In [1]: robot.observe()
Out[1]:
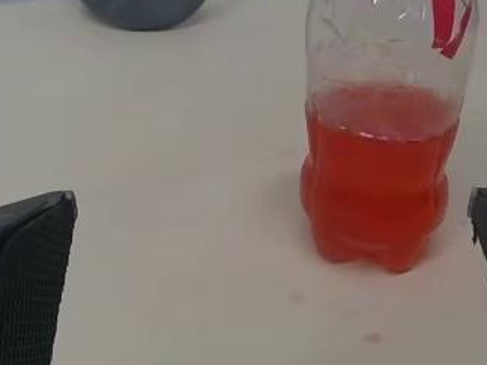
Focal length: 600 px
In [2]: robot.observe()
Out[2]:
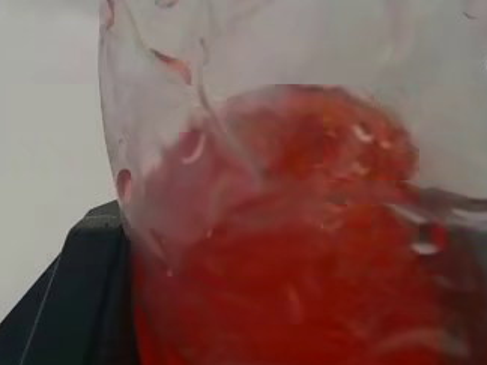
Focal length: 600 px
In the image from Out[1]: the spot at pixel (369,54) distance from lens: 213 millimetres.
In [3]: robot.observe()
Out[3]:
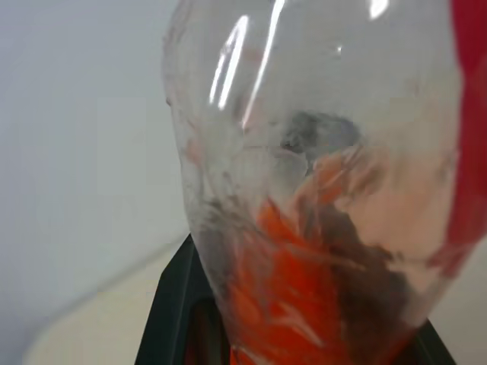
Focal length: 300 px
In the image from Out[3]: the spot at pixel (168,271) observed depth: 76 millimetres.
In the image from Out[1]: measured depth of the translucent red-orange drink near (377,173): 234 millimetres.
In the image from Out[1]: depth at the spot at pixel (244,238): 278 millimetres.
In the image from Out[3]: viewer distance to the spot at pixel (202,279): 70 millimetres.
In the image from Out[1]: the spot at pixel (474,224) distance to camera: 105 millimetres.
